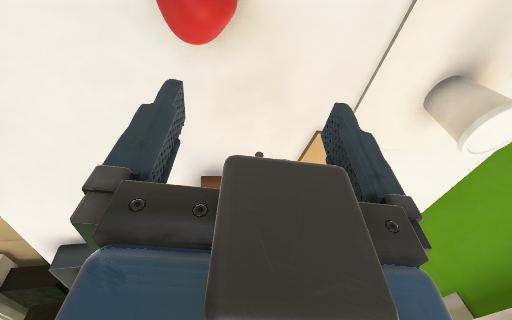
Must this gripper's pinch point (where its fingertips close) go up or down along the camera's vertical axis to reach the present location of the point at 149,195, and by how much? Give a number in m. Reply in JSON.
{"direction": "down", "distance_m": 0.044}

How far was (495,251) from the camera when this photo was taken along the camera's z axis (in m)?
0.86

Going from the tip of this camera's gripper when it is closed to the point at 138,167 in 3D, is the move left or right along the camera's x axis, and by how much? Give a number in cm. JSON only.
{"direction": "left", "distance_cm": 4.6}

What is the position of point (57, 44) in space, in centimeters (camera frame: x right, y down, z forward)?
(-17.7, -10.3, 20.8)

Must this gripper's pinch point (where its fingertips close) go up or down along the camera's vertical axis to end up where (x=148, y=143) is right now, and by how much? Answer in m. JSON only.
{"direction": "down", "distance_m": 0.026}

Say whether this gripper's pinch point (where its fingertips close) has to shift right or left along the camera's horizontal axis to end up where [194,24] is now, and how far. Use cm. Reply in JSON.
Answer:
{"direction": "left", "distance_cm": 4.5}

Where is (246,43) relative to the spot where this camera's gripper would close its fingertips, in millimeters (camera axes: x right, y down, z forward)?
(-11, -84, 79)

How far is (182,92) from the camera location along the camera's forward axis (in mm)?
140

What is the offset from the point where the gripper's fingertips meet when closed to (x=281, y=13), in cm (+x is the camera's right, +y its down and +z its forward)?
(2.3, -10.5, 6.6)

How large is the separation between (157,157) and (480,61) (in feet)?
1.29

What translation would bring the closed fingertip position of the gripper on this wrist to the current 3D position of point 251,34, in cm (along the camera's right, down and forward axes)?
(-0.6, -9.0, 7.4)

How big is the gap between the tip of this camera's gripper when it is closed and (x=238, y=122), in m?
0.15

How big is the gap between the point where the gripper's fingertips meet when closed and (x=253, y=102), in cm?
13.4

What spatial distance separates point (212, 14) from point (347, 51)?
0.536 feet

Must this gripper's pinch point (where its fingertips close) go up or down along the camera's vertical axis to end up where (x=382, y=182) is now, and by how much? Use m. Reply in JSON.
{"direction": "down", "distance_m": 0.043}

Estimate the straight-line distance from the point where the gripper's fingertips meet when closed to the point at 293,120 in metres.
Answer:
0.17

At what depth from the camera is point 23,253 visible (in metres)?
1.74

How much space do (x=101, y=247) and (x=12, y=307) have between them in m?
2.63

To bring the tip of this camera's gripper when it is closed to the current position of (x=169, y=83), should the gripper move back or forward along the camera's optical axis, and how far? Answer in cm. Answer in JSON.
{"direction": "back", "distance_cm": 2.1}

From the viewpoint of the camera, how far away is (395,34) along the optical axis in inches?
9.93
